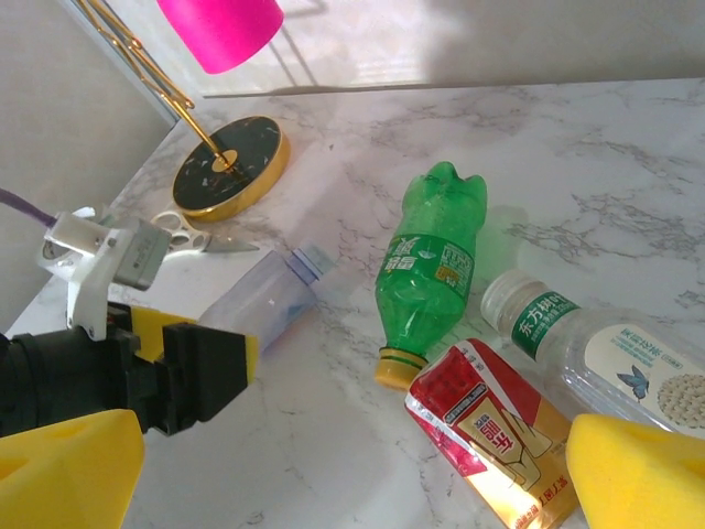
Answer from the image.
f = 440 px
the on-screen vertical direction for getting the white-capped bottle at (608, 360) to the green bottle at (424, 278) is up
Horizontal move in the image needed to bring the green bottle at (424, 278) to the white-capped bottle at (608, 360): right.
